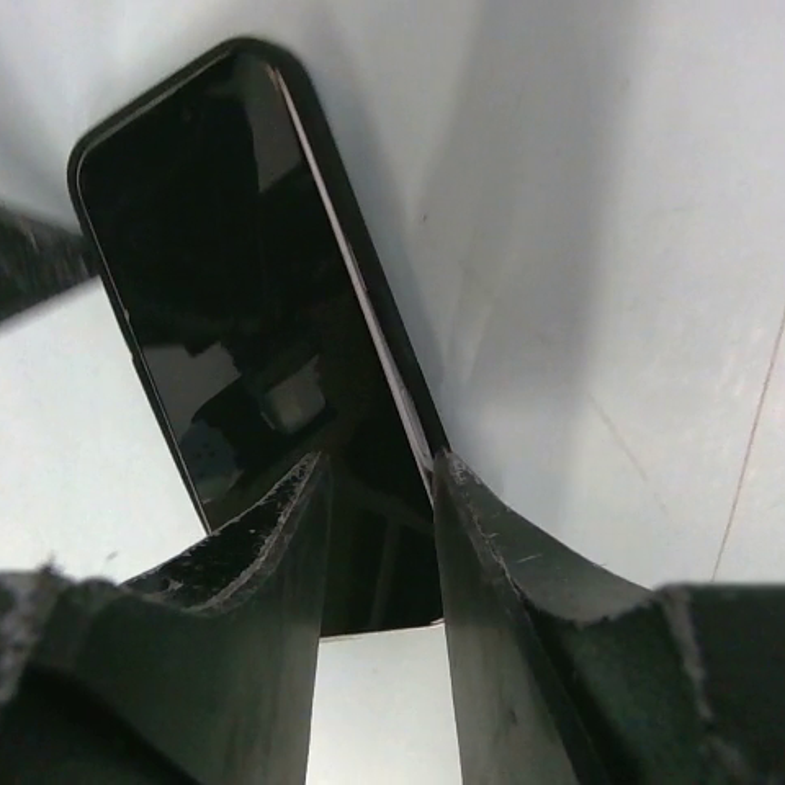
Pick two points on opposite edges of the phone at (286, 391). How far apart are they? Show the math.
Real size: about 15.0 cm
Edges: (168, 79), (376, 626)
Size in the image = sqrt((376 - 168)^2 + (626 - 79)^2) = 585 px
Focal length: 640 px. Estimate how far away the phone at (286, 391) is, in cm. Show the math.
Depth = focal length * real size / size in the image = 640 * 15.0 / 585 = 16.4 cm
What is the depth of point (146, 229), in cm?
16.7
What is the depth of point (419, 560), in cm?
16.5
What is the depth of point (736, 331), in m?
0.13
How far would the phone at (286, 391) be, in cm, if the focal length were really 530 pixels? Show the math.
Depth = focal length * real size / size in the image = 530 * 15.0 / 585 = 13.6 cm
